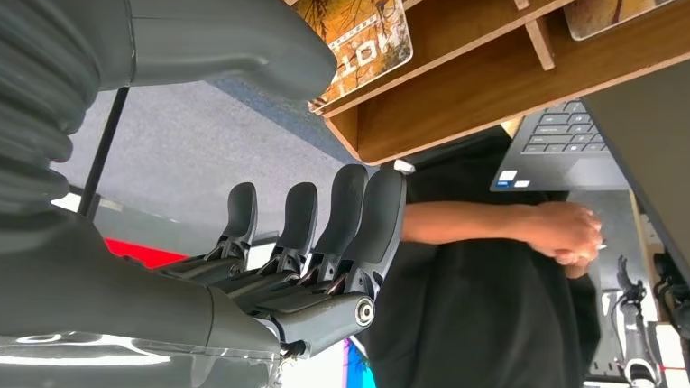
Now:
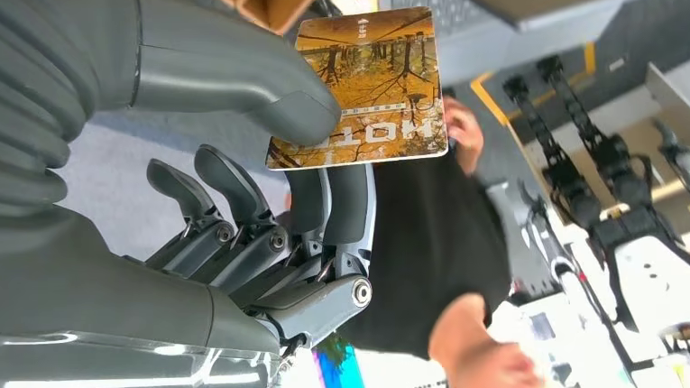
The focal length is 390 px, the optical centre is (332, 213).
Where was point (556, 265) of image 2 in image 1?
[634, 365]
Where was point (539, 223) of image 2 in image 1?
[630, 312]
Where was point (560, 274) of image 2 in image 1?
[635, 377]
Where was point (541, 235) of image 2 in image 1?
[627, 327]
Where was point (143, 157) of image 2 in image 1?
[243, 122]
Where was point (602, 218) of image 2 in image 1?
out of view
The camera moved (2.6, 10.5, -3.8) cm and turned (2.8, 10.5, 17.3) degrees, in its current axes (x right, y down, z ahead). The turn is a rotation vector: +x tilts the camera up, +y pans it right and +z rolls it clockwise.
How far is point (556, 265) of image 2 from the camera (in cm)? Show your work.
Same point in image 1: (634, 365)
Lens distortion: small
Without the rotation = (634, 365) rotated by (-2.8, -10.5, -17.3) degrees = (566, 290)
Parallax in y = 290 − 265 = 25 px
Pixels from centre = 290 − 213 = 77 px
Depth = (focal length × move down − pixels from centre × move ahead) ÷ parallax = (390 × 10.5 − 77 × (-3.8)) ÷ 25 = (4095 − (-292.6)) ÷ 25 = 4387.6 ÷ 25 = 175.5 cm
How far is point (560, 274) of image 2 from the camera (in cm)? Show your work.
Same point in image 1: (635, 377)
Lens distortion: small
Without the rotation = (635, 377) rotated by (-2.8, -10.5, -17.3) degrees = (570, 300)
Parallax in y = 300 − 274 = 26 px
Pixels from centre = 300 − 213 = 87 px
Depth = (focal length × move down − pixels from centre × move ahead) ÷ parallax = (390 × 10.5 − 87 × (-3.8)) ÷ 26 = (4095 − (-330.6)) ÷ 26 = 4425.6 ÷ 26 = 170.2 cm
